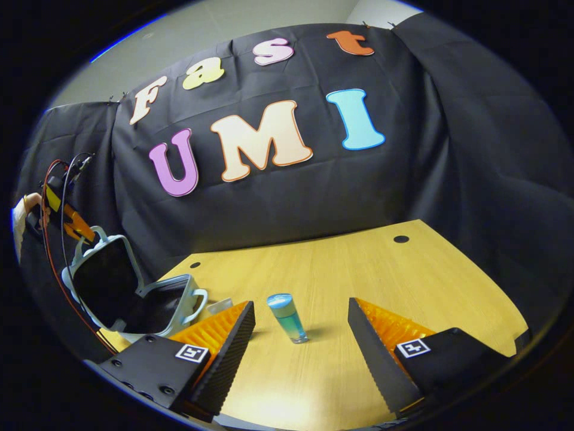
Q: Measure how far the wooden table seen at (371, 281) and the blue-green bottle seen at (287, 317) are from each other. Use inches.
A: 10.7
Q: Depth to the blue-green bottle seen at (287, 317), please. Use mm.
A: 259
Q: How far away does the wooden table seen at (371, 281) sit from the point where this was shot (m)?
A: 0.428
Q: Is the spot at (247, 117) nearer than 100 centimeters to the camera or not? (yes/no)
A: Yes
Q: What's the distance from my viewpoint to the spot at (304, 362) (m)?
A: 0.246
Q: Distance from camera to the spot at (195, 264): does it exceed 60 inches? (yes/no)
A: No
